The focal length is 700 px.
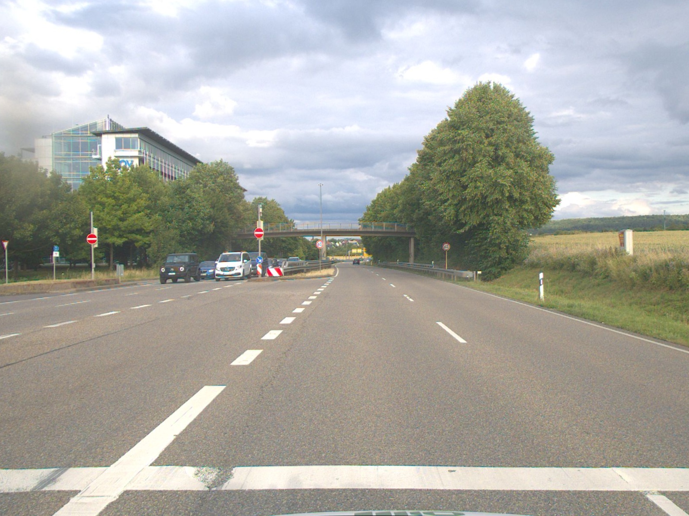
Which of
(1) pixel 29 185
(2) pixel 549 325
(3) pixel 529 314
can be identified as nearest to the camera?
(2) pixel 549 325

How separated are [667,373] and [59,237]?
188 feet

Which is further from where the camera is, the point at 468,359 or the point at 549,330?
the point at 549,330

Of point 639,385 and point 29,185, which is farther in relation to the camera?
point 29,185

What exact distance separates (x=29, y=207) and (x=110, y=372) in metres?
53.5

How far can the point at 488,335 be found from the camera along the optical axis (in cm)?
1379

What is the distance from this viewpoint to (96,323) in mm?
16539

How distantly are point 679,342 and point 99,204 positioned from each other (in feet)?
244

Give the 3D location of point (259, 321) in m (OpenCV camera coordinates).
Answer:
(-1.99, 1.43, 16.48)

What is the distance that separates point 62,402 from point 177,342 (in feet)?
16.9

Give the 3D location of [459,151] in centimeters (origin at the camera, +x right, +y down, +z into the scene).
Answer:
(795, -703, 4781)

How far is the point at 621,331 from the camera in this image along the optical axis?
47.7 feet

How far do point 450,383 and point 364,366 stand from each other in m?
1.54

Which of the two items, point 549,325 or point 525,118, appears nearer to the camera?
point 549,325

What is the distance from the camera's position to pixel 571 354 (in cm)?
1112

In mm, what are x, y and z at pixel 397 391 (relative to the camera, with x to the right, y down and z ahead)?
(599, 1447, 7851)

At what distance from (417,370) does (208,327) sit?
7.01 metres

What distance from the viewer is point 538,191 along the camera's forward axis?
152 ft

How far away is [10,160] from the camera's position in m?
68.5

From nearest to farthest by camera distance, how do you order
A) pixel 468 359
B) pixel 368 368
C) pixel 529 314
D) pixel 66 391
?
pixel 66 391, pixel 368 368, pixel 468 359, pixel 529 314

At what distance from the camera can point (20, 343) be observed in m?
12.7

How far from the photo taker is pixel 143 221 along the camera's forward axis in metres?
78.7

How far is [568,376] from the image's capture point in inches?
352
